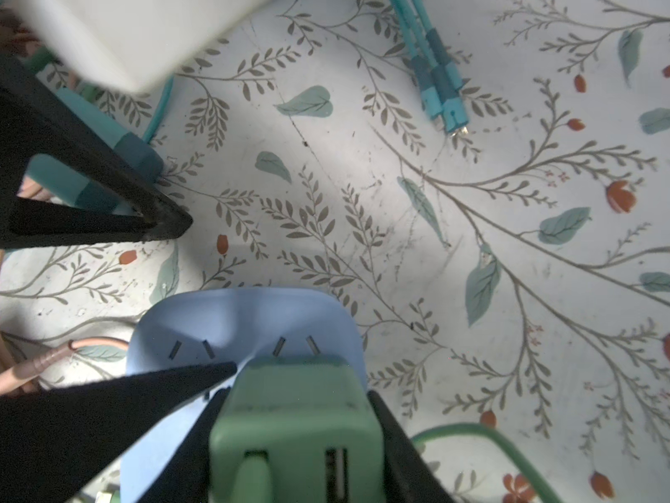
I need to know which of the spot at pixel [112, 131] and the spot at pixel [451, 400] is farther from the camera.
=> The spot at pixel [451, 400].
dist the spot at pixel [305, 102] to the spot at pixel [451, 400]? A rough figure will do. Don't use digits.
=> Sixteen centimetres.
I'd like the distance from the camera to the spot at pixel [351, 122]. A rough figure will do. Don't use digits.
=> Sixteen centimetres.
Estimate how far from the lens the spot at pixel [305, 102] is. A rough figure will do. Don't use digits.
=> Sixteen centimetres.
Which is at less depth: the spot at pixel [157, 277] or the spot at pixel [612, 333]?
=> The spot at pixel [157, 277].
